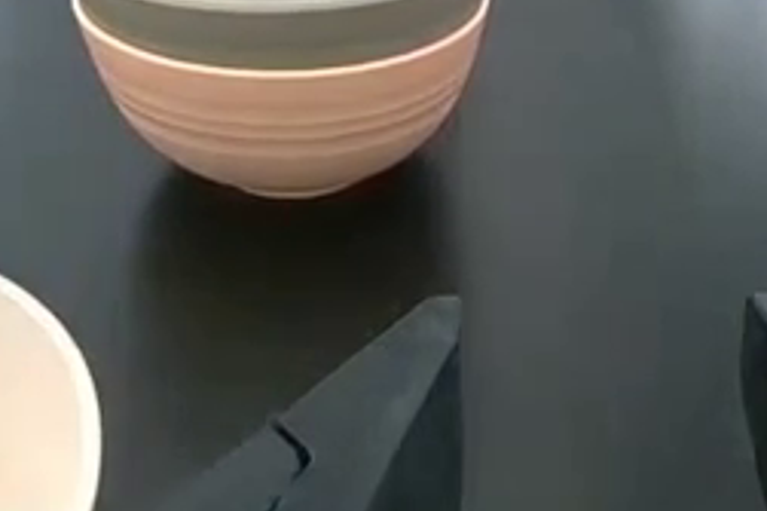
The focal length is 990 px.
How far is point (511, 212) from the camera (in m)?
0.395
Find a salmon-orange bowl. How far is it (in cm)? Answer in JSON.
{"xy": [282, 133], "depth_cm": 32.0}
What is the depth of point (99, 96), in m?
0.448
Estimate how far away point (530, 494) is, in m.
0.281
